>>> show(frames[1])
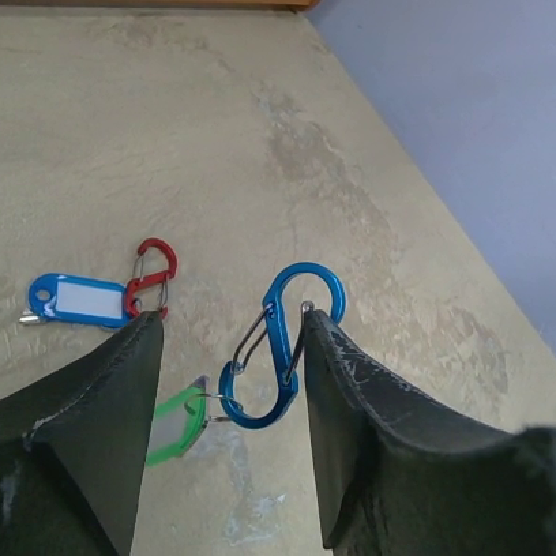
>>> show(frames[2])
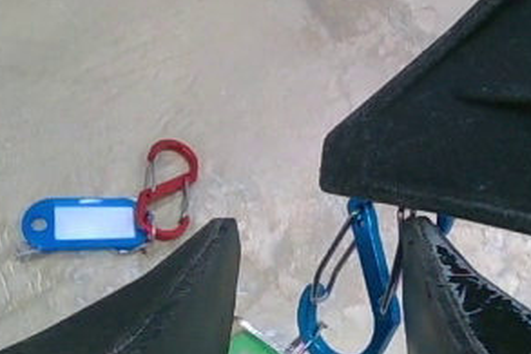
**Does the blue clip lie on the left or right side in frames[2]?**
Right

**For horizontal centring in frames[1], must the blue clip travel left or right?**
Right

